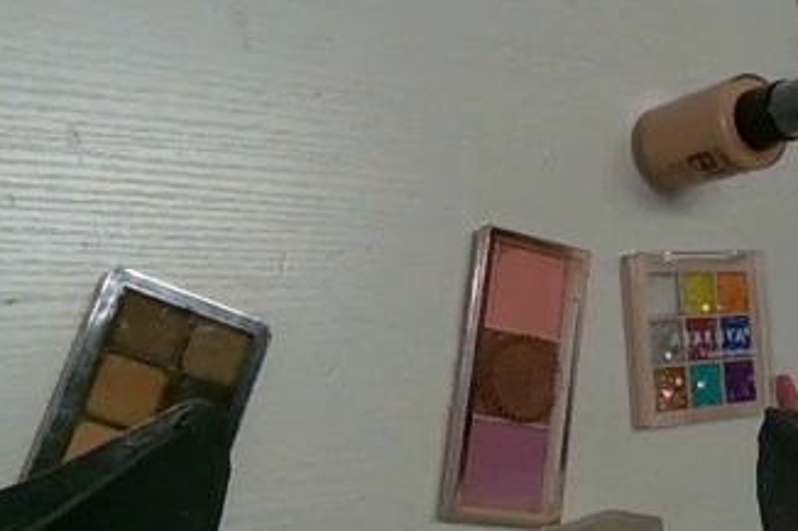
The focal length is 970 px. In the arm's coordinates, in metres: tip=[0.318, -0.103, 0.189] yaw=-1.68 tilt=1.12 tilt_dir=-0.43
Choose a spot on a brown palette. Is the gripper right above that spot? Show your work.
Brown palette: pixel (157, 346)
Where the gripper would land: (194, 437)
Error right in the image ≈ -0.013 m
Error up in the image ≈ 0.027 m
Image right, in the arm's axes = (cos(yaw), sin(yaw)) = (cos(-1.68), sin(-1.68)) = (-0.109, -0.994)
Image up, in the arm's axes = (-sin(yaw), cos(yaw)) = (0.994, -0.109)
Move = error right * image right + error up * image up = -0.013 * (-0.109, -0.994) + 0.027 * (0.994, -0.109) = (0.028, 0.010) m
New position = tip + move = (0.318, -0.103) + (0.028, 0.010) = (0.346, -0.093) m
Length of the move = sqrt(0.028^2 + 0.010^2) = 0.030 m
Lined up (within 0.02 m)? 0.030 >= 0.02, so no
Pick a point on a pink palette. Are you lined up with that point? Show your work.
Pink palette: pixel (505, 461)
Where the gripper would land: (194, 437)
Error right in the image ≈ 0.108 m
Error up in the image ≈ -0.007 m
Image right, in the arm's axes = (cos(yaw), sin(yaw)) = (cos(-1.68), sin(-1.68)) = (-0.109, -0.994)
Image up, in the arm's axes = (-sin(yaw), cos(yaw)) = (0.994, -0.109)
Move = error right * image right + error up * image up = 0.108 * (-0.109, -0.994) + (-0.007) * (0.994, -0.109) = (-0.019, -0.107) m
New position = tip + move = (0.318, -0.103) + (-0.019, -0.107) = (0.299, -0.210) m
Length of the move = sqrt((-0.019)^2 + (-0.107)^2) = 0.109 m
Lined up (within 0.02 m)? 0.109 >= 0.02, so no
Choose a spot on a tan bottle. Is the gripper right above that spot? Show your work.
Tan bottle: pixel (733, 126)
Where the gripper would land: (194, 437)
Error right in the image ≈ 0.172 m
Error up in the image ≈ 0.115 m
Image right, in the arm's axes = (cos(yaw), sin(yaw)) = (cos(-1.68), sin(-1.68)) = (-0.109, -0.994)
Image up, in the arm's axes = (-sin(yaw), cos(yaw)) = (0.994, -0.109)
Move = error right * image right + error up * image up = 0.172 * (-0.109, -0.994) + 0.115 * (0.994, -0.109) = (0.096, -0.184) m
New position = tip + move = (0.318, -0.103) + (0.096, -0.184) = (0.414, -0.287) m
Length of the move = sqrt(0.096^2 + (-0.184)^2) = 0.208 m
Lined up (within 0.02 m)? 0.208 >= 0.02, so no
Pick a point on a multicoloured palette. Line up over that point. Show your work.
Multicoloured palette: pixel (691, 302)
Where the gripper would land: (194, 437)
Error right in the image ≈ 0.198 m
Error up in the image ≈ 0.059 m
Image right, in the arm's axes = (cos(yaw), sin(yaw)) = (cos(-1.68), sin(-1.68)) = (-0.109, -0.994)
Image up, in the arm's axes = (-sin(yaw), cos(yaw)) = (0.994, -0.109)
Move = error right * image right + error up * image up = 0.198 * (-0.109, -0.994) + 0.059 * (0.994, -0.109) = (0.037, -0.203) m
New position = tip + move = (0.318, -0.103) + (0.037, -0.203) = (0.355, -0.306) m
Length of the move = sqrt(0.037^2 + (-0.203)^2) = 0.206 m
Lined up before moving (within 0.02 m)? 0.206 >= 0.02, so no
